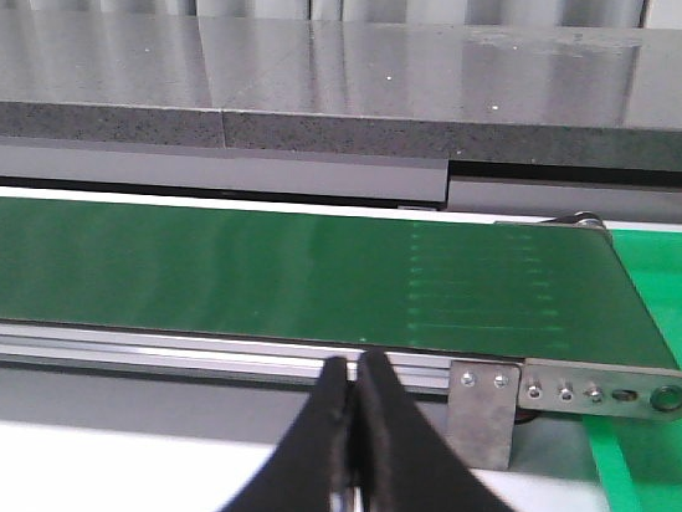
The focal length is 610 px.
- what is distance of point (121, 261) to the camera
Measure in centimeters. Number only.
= 38.2
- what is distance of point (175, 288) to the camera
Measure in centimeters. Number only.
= 35.5
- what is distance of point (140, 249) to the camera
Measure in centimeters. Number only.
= 39.6
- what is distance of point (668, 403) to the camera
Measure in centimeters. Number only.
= 29.4
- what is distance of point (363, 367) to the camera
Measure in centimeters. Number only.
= 10.7
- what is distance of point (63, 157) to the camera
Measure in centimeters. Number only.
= 64.3
